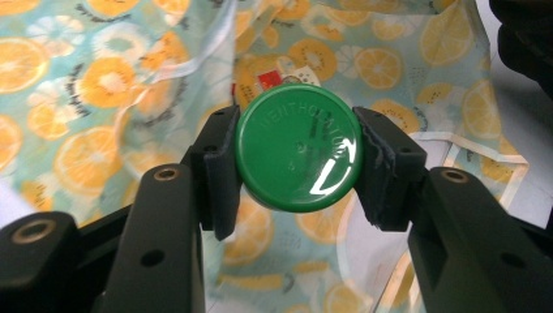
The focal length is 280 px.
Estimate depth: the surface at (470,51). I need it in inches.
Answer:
about 9.2 inches
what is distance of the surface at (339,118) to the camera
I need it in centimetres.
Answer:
about 8.0 centimetres
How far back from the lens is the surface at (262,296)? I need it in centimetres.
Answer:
about 19.9 centimetres
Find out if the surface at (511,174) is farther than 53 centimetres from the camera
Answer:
no
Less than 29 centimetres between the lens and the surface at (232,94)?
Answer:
yes
